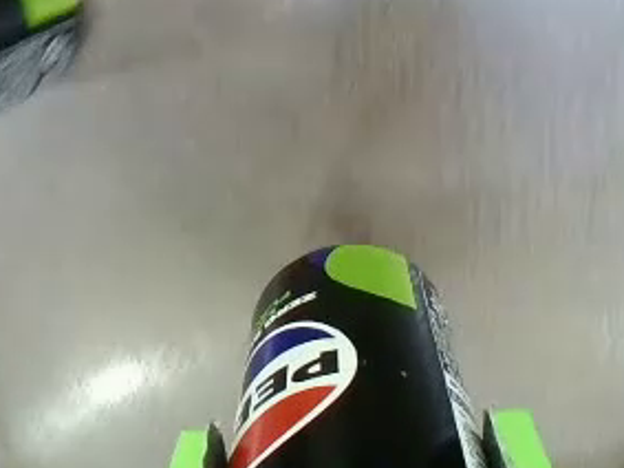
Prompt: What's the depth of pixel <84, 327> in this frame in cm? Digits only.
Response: 26.4

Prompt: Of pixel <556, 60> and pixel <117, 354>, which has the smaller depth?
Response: pixel <556, 60>

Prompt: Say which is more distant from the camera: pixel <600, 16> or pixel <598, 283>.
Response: pixel <598, 283>

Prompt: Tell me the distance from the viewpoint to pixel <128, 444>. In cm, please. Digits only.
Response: 28.5

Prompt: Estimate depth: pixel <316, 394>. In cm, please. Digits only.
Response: 12.9

